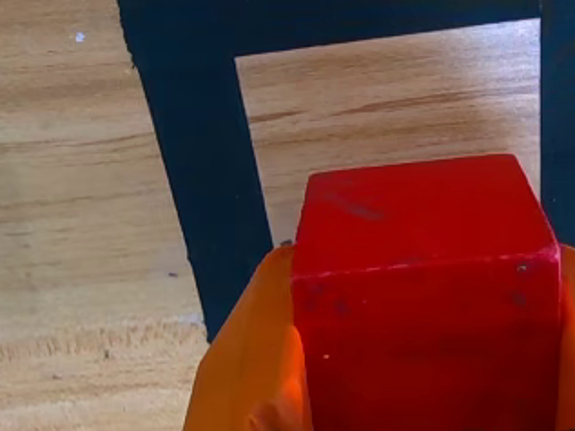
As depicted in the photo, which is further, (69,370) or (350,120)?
(69,370)

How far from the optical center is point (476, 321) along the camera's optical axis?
11.0 cm

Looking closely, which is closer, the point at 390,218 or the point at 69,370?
the point at 390,218

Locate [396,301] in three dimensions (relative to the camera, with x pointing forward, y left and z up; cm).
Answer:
(11.0, -1.7, -1.3)

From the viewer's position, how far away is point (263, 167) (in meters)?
0.158

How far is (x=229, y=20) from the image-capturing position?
5.70 inches

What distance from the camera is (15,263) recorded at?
17.4cm

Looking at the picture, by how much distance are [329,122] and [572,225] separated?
61mm

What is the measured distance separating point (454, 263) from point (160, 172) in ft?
0.253

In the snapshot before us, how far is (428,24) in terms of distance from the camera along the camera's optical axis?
5.56 inches

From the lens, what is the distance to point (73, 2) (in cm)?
14.6

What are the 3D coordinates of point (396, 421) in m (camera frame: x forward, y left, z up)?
(0.119, -0.018, -0.035)

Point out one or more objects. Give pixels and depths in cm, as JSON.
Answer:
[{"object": "red cube", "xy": [427, 288], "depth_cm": 10.9}]

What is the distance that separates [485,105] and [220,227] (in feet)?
0.213

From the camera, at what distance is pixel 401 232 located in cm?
11.6

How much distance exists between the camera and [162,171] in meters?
0.161

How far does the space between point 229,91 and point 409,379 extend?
71 millimetres
